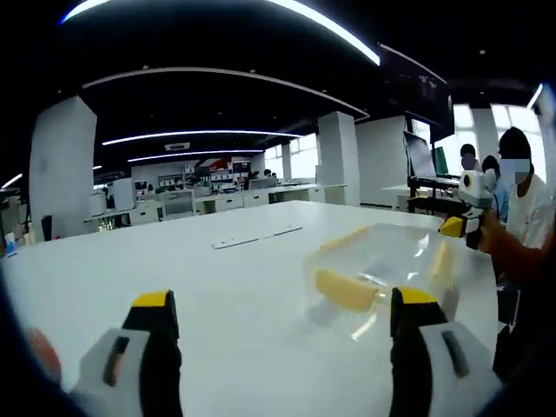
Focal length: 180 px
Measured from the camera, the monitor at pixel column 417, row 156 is 28.7 in away.
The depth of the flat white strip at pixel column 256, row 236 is 21.0 in.
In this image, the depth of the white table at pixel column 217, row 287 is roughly 10.6 in.
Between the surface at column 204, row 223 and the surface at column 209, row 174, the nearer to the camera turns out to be the surface at column 204, row 223.
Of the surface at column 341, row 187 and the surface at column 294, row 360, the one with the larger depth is the surface at column 341, row 187.
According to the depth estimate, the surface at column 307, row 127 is 212.0 in from the camera.
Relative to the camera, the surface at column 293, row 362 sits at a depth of 5.0 in.
